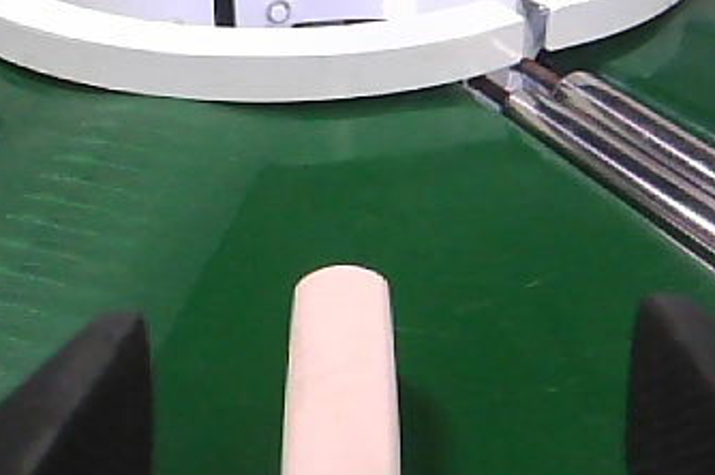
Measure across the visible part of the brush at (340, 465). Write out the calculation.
Physical size ≈ 3.7 cm
Opposite edges: (281, 465), (399, 465)
Apparent size = 399 - 281 = 118 px
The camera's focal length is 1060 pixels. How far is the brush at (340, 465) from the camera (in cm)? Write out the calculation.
Distance = focal length * physical size / apparent size = 1060 * 3.7 / 118 = 33.2 cm
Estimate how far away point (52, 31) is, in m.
0.659
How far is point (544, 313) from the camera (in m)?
0.489
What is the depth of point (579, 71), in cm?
71.5
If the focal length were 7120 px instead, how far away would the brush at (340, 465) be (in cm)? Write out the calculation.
Distance = focal length * physical size / apparent size = 7120 * 3.7 / 118 = 223.3 cm
